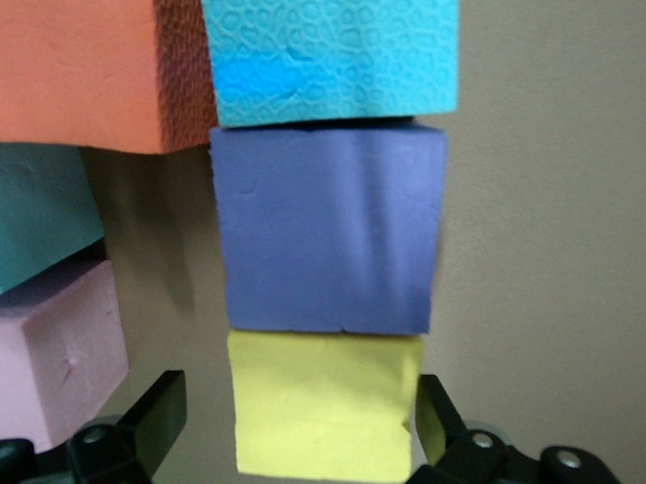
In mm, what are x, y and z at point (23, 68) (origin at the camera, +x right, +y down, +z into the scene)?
(-75, -43, 98)

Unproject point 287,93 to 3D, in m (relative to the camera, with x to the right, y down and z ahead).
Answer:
(-0.008, -0.035, 0.094)

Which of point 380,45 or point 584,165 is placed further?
point 584,165

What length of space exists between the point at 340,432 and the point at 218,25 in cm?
12.5

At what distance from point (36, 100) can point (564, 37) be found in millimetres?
167

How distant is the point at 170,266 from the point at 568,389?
0.647 ft

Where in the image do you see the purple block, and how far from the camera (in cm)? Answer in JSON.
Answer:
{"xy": [329, 236], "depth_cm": 10.9}

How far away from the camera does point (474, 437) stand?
0.105 m

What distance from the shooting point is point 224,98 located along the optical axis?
0.095 m

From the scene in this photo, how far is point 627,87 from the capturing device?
140 millimetres

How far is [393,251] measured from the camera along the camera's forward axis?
0.357ft

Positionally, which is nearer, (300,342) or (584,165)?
(300,342)

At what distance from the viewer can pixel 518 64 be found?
14.1cm

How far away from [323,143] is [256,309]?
0.176 feet

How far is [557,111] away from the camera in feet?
0.476

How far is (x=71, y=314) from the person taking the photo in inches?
6.01

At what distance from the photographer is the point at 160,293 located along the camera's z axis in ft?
0.604

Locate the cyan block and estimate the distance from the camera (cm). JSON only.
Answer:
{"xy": [334, 60], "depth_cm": 9.0}

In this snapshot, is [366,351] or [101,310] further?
[101,310]
